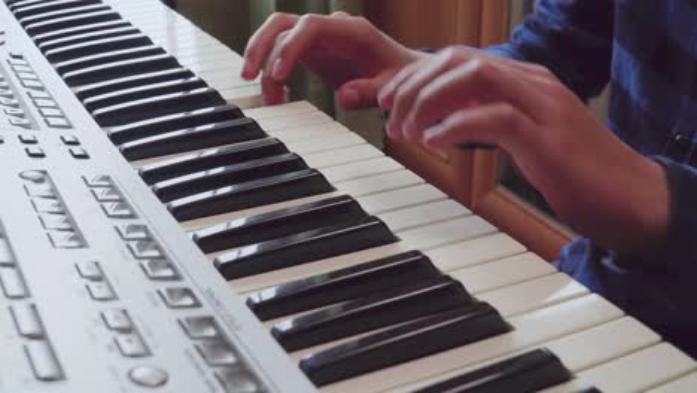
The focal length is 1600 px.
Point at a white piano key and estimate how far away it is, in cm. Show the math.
Position in the image: (530, 292)
Opposite edges: (478, 296), (586, 288)
Apparent size = sqrt((586 - 478)**2 + (296 - 288)**2) = 108 px
True size ~ 4.5 cm
Depth = focal length * true size / apparent size = 1600 * 4.5 / 108 = 66.7 cm
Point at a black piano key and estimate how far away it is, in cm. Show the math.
Position in the image: (404, 343)
Opposite edges: (304, 371), (499, 316)
Apparent size = sqrt((499 - 304)**2 + (371 - 316)**2) = 203 px
True size ~ 8.0 cm
Depth = focal length * true size / apparent size = 1600 * 8.0 / 203 = 63.1 cm
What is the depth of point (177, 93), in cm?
87.7
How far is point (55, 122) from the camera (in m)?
0.83
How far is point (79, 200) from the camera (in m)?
0.74
